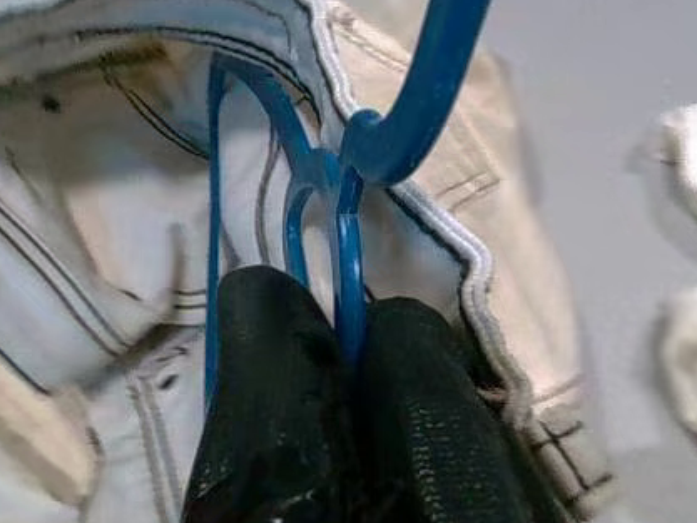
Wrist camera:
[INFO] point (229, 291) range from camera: 3.5 inches
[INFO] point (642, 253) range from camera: 11.3 inches
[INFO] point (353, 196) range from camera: 3.4 inches
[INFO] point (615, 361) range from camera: 9.9 inches
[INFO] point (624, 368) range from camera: 9.8 inches
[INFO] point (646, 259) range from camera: 11.2 inches
